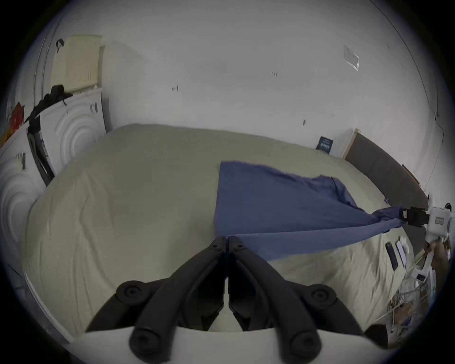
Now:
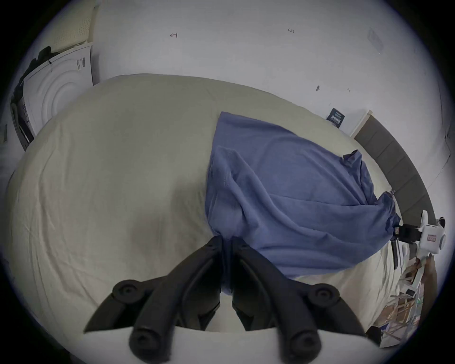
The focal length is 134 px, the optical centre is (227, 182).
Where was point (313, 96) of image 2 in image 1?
[301, 129]
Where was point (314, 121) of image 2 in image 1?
[302, 156]
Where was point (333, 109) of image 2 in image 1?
[321, 137]
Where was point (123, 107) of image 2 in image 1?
[146, 165]
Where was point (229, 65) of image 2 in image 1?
[225, 114]
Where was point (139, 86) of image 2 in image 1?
[153, 140]
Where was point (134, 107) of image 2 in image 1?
[155, 166]
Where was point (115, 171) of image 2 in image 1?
[156, 220]
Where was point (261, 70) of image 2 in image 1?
[252, 115]
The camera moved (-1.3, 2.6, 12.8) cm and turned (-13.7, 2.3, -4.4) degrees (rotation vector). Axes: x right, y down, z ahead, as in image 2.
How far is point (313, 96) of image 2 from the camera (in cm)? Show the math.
Match in image 1: (301, 129)
Lens distortion: too large to triangulate
Depth by eye ≈ 68.5 cm
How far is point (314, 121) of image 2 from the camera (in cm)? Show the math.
Match in image 1: (302, 156)
Lens distortion: too large to triangulate
Depth by eye ≈ 55.8 cm
